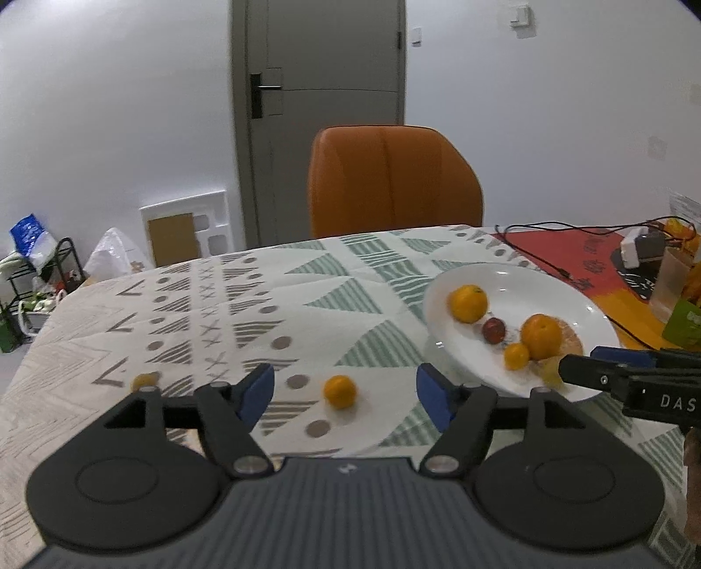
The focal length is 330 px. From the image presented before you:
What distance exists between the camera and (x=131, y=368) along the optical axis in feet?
0.827

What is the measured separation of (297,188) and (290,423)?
1.530 m

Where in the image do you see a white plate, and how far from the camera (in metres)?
(517,280), 0.336 metres

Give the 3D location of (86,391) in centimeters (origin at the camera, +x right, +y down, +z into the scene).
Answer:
(-24.5, 9.3, 22.2)

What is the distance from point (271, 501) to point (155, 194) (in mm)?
1695

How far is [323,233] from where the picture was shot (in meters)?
0.650

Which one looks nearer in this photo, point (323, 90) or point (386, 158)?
point (386, 158)

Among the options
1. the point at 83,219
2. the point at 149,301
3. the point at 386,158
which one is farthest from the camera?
the point at 83,219

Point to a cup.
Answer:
[670,285]

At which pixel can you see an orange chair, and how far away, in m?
(394, 180), 0.767 m

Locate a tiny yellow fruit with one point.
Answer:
(145, 380)

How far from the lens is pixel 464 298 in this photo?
30.0 centimetres

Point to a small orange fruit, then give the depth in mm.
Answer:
[517,356], 247 mm

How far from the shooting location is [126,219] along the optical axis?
1.358 metres

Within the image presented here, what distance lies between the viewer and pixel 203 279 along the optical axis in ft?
1.289

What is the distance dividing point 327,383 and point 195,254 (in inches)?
59.99

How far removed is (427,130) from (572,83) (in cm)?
48.9

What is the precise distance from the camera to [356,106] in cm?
146.6

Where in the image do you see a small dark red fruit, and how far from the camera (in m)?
[494, 329], 0.279 m

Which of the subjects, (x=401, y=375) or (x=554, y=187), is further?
(x=554, y=187)

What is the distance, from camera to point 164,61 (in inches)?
41.12

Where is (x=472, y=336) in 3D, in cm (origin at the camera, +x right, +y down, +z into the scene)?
(12.1, 4.2, 29.4)

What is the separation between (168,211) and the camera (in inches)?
55.10
